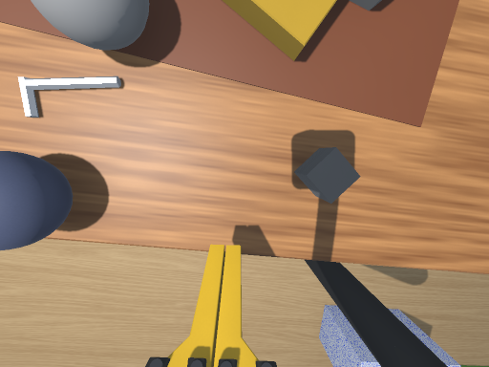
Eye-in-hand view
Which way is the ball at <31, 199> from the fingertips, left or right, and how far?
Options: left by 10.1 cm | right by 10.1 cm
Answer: left by 10.1 cm
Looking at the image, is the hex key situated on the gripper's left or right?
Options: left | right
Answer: left
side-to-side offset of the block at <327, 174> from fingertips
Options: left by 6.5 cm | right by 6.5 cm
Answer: right by 6.5 cm
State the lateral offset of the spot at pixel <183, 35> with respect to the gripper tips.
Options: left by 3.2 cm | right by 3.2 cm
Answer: left by 3.2 cm
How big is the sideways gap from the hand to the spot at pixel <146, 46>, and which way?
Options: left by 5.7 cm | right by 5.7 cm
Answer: left by 5.7 cm
